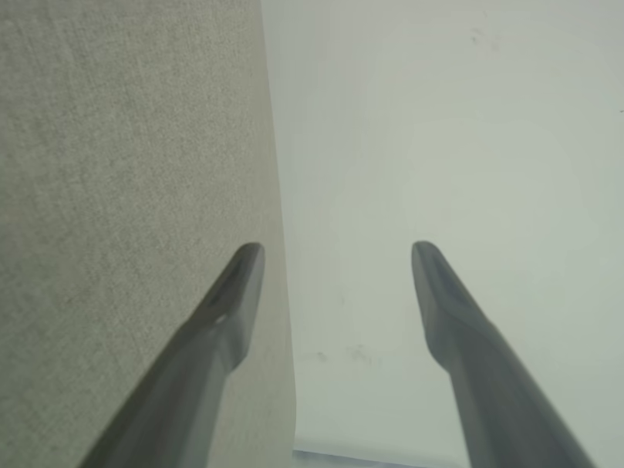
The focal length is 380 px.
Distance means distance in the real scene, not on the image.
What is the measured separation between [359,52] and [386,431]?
1.030 m

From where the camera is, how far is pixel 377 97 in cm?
58.6

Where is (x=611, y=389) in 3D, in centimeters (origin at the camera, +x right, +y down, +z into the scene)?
(72.5, 38.2, 83.8)

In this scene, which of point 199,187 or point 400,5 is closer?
point 199,187

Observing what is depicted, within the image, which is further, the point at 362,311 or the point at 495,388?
the point at 362,311

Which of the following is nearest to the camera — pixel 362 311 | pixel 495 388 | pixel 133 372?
pixel 495 388

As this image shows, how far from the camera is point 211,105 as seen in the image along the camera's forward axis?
243 mm

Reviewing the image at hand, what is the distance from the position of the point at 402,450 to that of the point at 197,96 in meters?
1.243

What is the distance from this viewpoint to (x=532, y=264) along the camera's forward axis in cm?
69.8

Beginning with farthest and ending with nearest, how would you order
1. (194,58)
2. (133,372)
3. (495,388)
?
(194,58) → (133,372) → (495,388)

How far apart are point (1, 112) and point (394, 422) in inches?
45.91

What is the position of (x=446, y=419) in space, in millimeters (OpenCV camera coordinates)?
(371, 516, 1021)

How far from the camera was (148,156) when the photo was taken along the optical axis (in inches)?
7.35

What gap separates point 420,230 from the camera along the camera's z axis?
2.308 ft

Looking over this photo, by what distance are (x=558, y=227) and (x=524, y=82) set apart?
0.277m

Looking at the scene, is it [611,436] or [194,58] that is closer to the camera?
[194,58]

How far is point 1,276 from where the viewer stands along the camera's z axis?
0.420ft

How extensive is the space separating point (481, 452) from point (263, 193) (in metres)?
0.309

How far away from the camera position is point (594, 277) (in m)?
0.684

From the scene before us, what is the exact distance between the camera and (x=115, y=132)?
0.543 ft

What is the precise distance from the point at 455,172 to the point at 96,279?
584 millimetres

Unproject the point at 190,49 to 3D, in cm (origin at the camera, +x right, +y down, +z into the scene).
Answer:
(-6.8, -10.3, 21.4)

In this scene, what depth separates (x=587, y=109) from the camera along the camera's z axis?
1.736ft
